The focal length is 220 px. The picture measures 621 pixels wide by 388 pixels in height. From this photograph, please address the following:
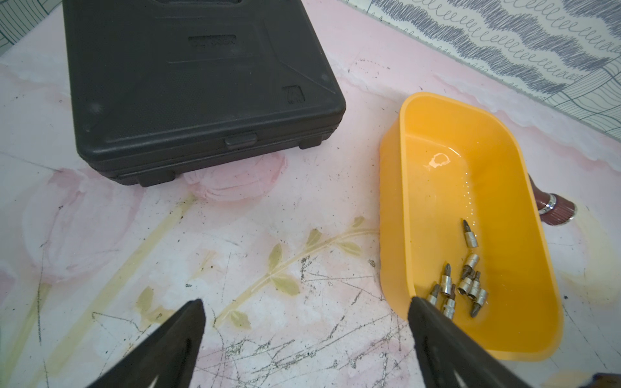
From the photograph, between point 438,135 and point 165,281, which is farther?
point 438,135

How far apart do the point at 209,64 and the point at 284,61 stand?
7.1 cm

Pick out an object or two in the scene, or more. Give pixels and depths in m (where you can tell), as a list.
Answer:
- closed black tool case [195, 83]: 0.188 m
- storage box [393, 201]

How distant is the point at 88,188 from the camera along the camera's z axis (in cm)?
20.1

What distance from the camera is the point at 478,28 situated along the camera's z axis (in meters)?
0.388

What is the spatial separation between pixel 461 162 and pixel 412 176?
89 millimetres

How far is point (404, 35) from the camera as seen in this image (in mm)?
392

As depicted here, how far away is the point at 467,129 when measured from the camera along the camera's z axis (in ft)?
0.943

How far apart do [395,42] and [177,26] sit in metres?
0.340

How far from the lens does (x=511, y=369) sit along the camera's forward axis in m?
0.240

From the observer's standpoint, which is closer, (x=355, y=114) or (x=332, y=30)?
(x=355, y=114)

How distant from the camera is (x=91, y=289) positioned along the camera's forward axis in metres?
0.179

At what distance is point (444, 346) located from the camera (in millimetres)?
73

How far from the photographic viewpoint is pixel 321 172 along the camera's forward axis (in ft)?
0.865

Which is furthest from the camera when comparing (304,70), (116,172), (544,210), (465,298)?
(544,210)

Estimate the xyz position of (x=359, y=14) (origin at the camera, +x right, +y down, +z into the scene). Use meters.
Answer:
(0.092, -0.285, 0.380)

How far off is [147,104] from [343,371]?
27.5 cm

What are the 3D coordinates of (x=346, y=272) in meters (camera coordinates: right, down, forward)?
(0.042, 0.084, 0.232)
